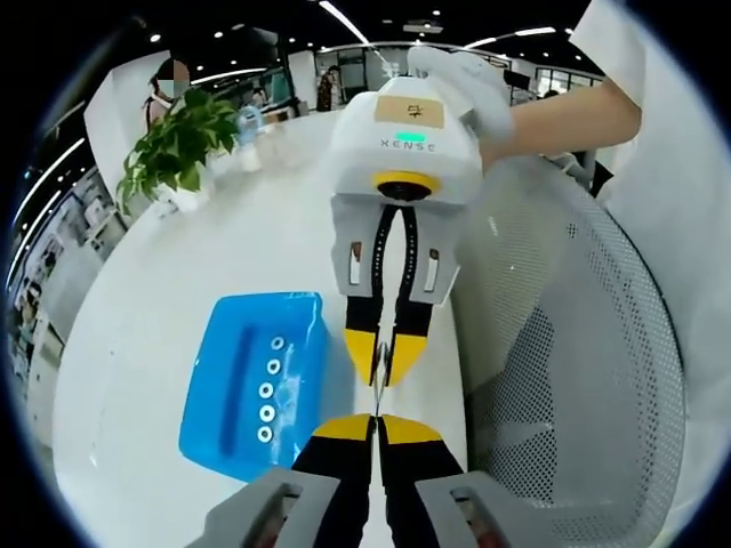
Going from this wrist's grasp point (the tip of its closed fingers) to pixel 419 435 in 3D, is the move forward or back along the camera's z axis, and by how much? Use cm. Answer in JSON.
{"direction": "back", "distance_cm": 3.2}

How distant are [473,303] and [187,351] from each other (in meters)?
0.370

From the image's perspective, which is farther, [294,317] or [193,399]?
[294,317]

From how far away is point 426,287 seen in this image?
0.486 feet

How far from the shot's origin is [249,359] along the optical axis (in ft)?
0.754

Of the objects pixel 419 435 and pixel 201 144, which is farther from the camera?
pixel 201 144

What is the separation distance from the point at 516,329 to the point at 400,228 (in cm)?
21.9

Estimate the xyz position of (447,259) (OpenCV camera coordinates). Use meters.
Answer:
(0.042, -0.023, 0.143)

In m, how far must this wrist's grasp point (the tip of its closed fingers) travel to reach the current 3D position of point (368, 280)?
0.078

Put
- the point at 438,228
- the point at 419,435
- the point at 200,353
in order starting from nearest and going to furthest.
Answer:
the point at 419,435
the point at 438,228
the point at 200,353

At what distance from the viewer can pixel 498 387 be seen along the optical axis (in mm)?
203

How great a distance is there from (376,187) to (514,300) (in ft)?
0.640

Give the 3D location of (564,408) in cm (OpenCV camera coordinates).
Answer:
(14.2, 8.4, 12.9)

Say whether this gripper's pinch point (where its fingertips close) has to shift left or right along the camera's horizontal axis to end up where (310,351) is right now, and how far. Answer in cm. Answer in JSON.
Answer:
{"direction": "left", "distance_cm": 6.0}

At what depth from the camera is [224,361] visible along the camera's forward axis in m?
0.207

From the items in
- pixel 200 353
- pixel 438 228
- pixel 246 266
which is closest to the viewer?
pixel 438 228

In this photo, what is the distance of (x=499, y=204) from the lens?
258mm

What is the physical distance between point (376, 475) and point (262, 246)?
13.79 inches

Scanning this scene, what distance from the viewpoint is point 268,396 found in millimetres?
204

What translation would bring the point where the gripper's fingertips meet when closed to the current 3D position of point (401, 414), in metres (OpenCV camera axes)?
(0.016, 0.045, 0.079)

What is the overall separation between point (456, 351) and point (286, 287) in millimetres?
216

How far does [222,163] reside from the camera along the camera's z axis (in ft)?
2.428

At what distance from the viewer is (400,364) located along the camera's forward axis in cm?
16.1

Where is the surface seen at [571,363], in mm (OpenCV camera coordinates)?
(152, 52, 140)

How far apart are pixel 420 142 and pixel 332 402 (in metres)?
0.210

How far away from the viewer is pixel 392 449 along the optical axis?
75mm

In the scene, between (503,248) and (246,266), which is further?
(246,266)
